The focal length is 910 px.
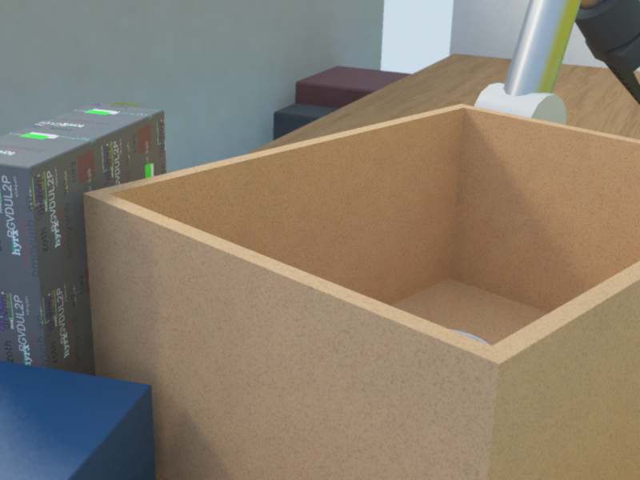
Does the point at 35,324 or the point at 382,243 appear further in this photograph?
the point at 382,243

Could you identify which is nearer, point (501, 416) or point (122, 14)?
point (501, 416)

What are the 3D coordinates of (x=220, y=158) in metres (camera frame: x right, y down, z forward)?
(-0.177, -0.146, 1.610)

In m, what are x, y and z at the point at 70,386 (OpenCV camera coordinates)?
(-0.145, 0.085, 0.525)

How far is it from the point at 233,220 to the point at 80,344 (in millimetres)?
136

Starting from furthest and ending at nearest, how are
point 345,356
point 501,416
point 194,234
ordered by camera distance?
point 194,234 → point 345,356 → point 501,416

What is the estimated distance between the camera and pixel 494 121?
796mm

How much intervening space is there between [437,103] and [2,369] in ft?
3.970

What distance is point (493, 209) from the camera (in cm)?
82.0

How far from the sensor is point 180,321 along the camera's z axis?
51.6 cm

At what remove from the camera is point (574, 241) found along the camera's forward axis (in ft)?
2.527

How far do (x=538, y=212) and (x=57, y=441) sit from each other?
47.2 cm

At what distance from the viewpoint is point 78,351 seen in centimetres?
57.9

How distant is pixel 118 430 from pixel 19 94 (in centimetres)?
73.7

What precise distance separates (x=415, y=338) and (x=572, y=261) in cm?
42.2

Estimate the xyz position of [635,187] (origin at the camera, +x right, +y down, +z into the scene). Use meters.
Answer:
(0.251, -0.042, 0.721)

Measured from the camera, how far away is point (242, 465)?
50.8 centimetres

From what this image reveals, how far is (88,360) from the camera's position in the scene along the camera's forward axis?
1.945 ft

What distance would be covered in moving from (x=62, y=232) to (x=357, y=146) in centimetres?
26.4

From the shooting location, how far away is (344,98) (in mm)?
1809

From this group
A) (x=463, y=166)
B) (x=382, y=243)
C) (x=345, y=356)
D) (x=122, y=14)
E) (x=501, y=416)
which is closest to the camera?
(x=501, y=416)

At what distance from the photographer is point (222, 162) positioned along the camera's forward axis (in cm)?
62.9

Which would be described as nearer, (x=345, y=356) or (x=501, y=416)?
(x=501, y=416)
